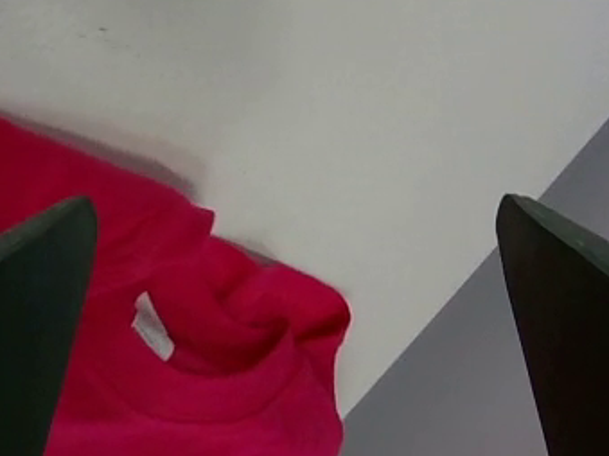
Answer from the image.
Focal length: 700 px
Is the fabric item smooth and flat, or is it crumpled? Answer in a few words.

Crumpled, with folds

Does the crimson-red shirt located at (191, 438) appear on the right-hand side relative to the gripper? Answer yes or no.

No.

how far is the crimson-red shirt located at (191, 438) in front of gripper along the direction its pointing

Depth-wise, along the approach, the crimson-red shirt located at (191, 438) lies in front of the fingers by 0.9 cm.

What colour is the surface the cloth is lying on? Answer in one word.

White

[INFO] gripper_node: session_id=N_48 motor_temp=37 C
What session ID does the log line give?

The session ID is N_48.

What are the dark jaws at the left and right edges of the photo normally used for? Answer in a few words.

Gripping and picking things up

